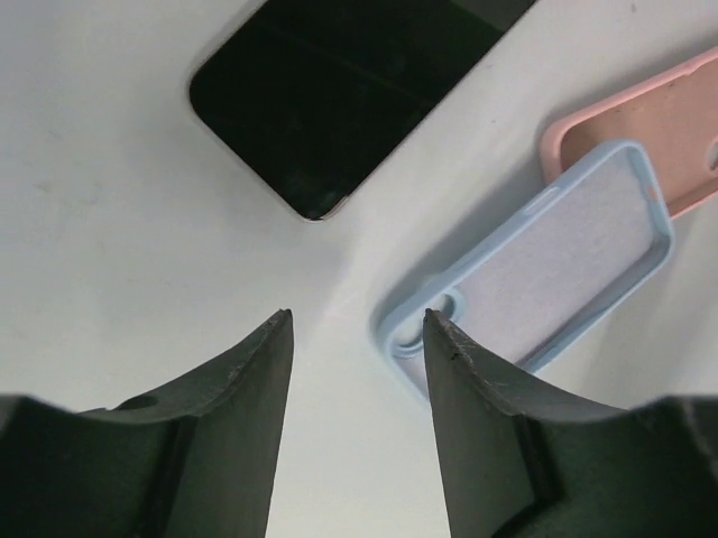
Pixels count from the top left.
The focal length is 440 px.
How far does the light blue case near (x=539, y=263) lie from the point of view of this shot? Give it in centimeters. 22.6 cm.
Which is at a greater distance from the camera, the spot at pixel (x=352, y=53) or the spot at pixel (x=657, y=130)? The spot at pixel (x=657, y=130).
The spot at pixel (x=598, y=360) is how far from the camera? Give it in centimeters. 26.2 cm.
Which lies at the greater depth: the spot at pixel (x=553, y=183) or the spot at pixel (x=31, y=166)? The spot at pixel (x=553, y=183).
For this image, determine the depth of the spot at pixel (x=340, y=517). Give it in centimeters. 21.9 cm.
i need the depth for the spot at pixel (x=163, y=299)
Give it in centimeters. 16.4 cm.
